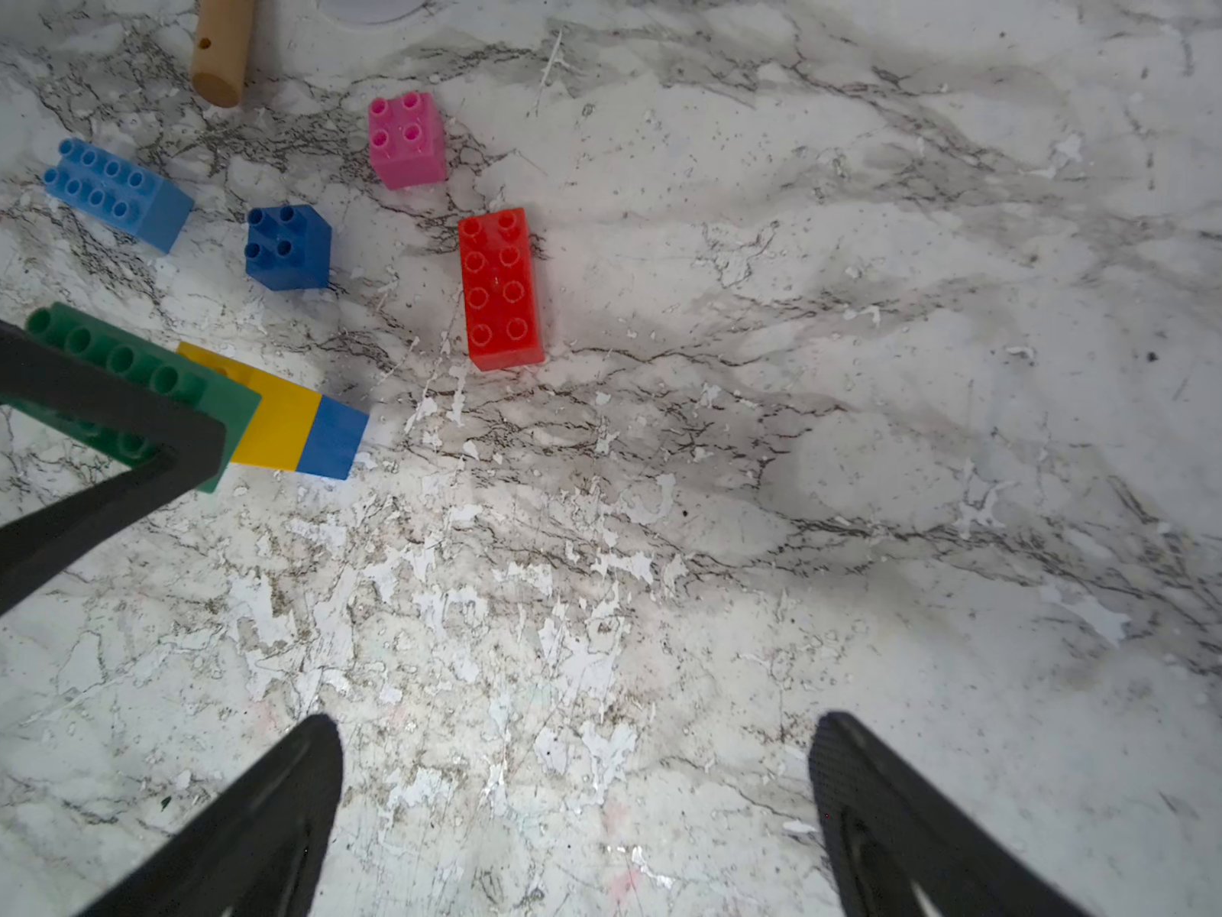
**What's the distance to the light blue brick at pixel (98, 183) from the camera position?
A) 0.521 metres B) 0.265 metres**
B

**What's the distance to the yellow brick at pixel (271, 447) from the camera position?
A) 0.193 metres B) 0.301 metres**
A

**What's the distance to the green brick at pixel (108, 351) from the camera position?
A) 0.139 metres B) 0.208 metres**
A

